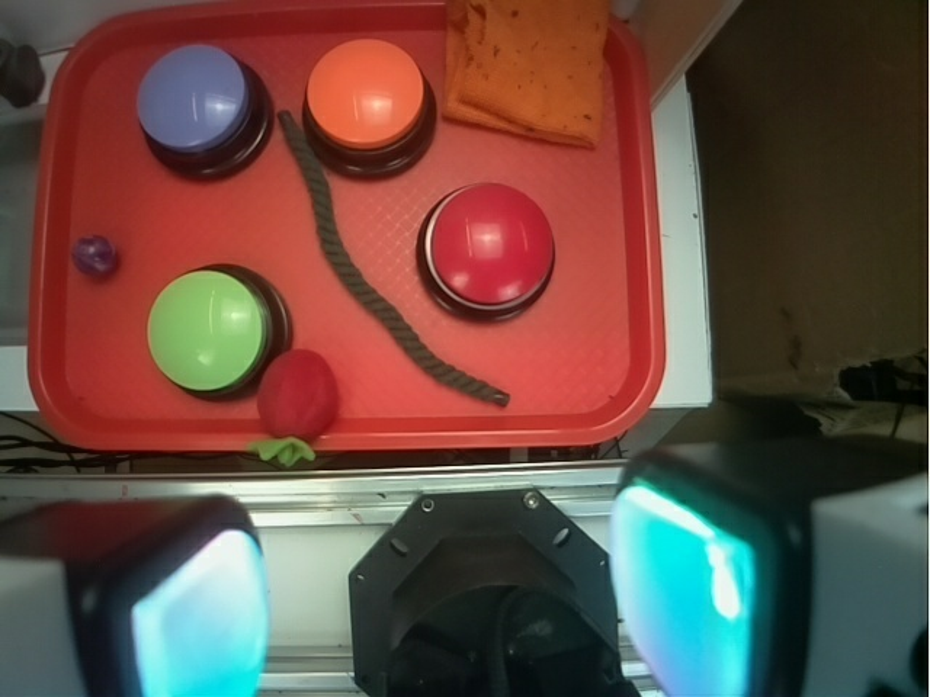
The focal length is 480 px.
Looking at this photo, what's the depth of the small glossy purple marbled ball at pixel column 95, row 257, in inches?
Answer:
11.2in
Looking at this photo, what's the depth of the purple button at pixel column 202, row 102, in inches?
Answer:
10.9in
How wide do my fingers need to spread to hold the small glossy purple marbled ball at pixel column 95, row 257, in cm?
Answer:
2.6cm
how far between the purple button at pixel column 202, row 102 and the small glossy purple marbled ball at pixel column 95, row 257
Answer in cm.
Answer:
11.6cm
